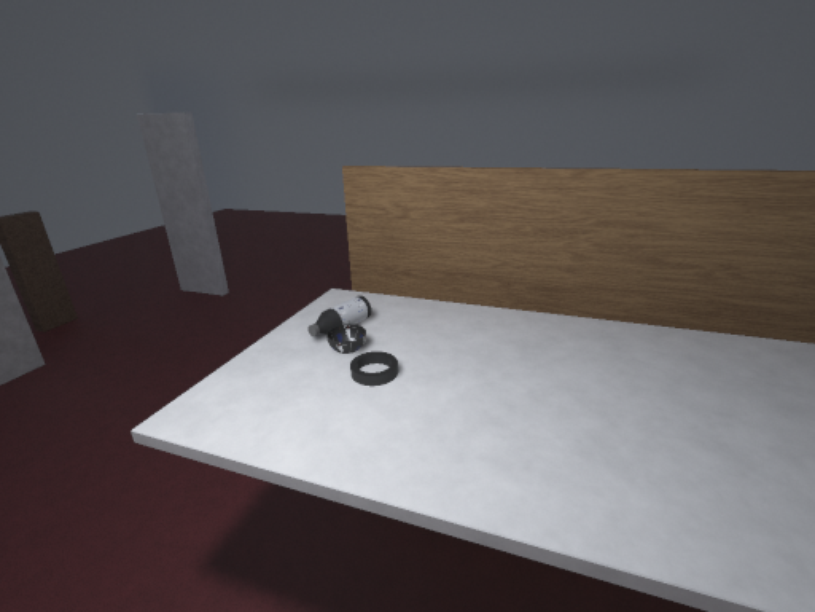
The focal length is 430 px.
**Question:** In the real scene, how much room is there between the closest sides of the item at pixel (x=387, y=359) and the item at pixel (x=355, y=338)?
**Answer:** ~1.6 inches.

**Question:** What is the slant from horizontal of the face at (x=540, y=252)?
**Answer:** ~90 deg.

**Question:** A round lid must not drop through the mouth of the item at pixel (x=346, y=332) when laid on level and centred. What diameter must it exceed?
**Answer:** ~3.6 inches.

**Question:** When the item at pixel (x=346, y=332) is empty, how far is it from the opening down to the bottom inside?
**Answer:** ~1.5 inches.

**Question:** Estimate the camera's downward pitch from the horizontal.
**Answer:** ~23 deg.

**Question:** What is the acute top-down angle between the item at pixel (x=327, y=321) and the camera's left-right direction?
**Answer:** ~52 deg.

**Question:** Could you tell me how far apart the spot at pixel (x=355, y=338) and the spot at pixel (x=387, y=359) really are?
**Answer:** ~5.9 inches.

